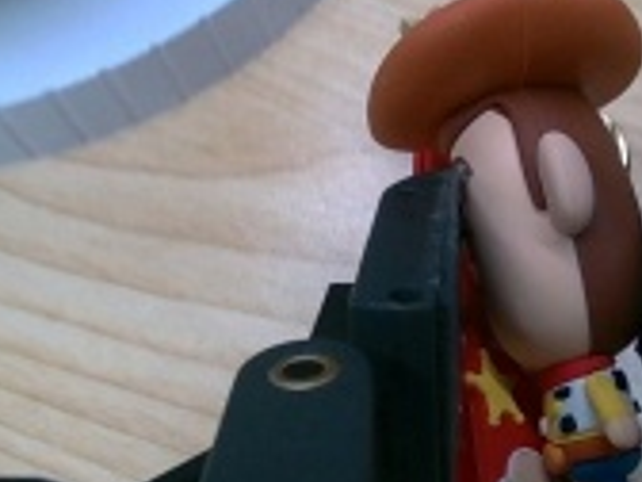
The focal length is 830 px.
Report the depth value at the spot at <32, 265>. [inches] I'd estimate 6.3 inches.
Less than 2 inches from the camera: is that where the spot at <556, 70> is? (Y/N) N
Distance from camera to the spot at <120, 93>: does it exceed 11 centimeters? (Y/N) Y
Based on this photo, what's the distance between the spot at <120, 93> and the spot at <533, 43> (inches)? It's about 3.6 inches.
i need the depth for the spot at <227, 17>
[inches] Around 6.5 inches.
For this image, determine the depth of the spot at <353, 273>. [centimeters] I'd say 14.5 centimeters.
